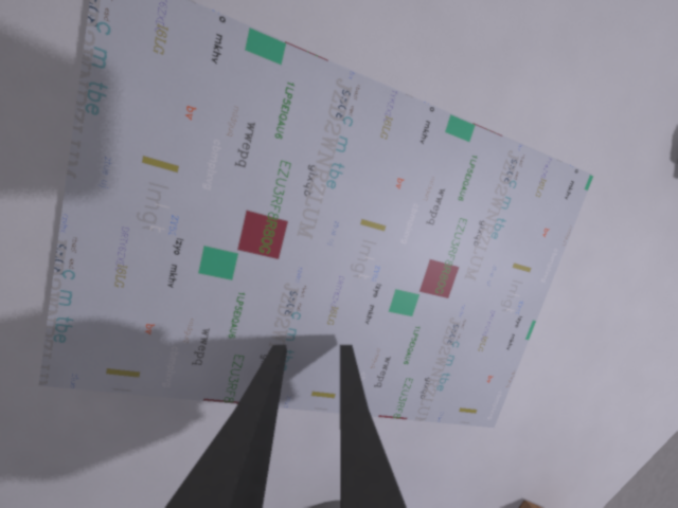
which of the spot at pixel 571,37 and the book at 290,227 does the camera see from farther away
The spot at pixel 571,37, I'd say.

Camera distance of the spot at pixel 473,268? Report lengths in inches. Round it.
About 4 in from the camera.

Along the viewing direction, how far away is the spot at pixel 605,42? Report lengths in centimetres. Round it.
Roughly 11 cm.

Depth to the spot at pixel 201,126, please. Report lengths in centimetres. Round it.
The camera is 8 cm from the spot at pixel 201,126.

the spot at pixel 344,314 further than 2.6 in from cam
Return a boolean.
True

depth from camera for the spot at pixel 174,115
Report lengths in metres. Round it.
0.08 m from the camera.

